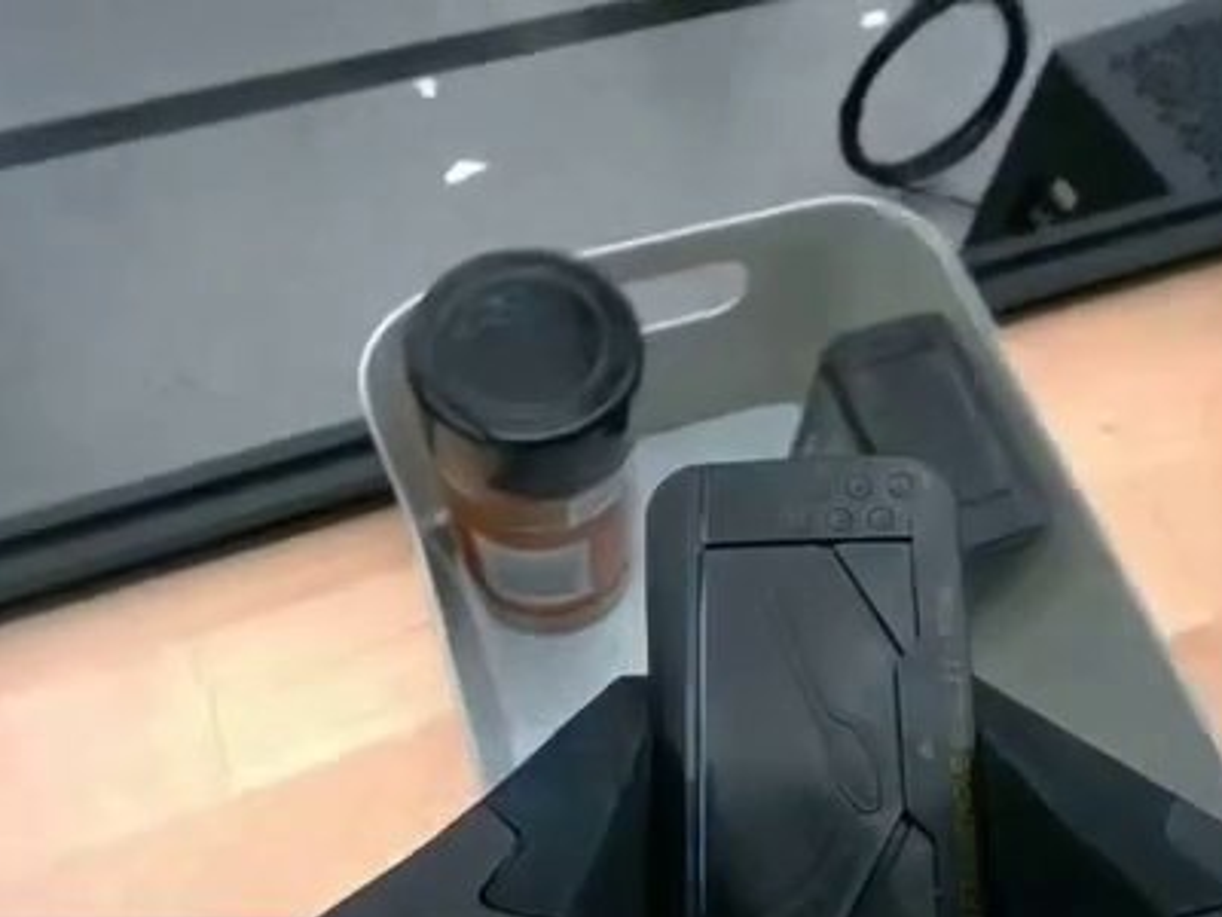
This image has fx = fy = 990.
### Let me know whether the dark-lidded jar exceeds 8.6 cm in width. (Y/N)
N

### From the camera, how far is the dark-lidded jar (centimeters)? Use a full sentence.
Seen from the camera, the dark-lidded jar lies at a depth of 18 cm.

